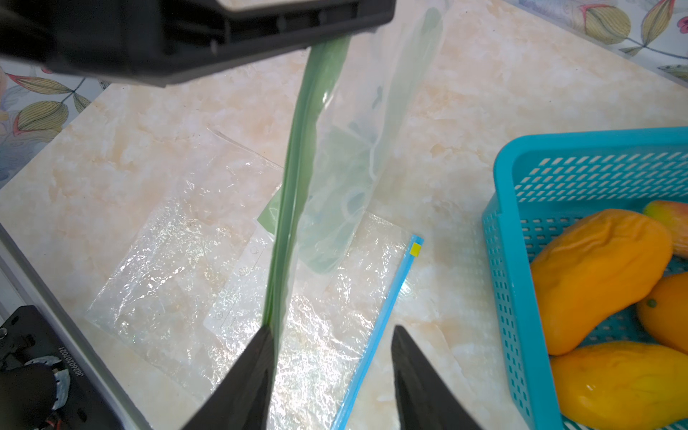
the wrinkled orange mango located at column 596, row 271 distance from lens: 204 mm
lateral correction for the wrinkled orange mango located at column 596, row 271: Right
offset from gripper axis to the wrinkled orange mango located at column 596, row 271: Right by 220 mm, down by 49 mm
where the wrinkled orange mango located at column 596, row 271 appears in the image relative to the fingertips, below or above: Above
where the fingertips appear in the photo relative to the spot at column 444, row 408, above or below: Above
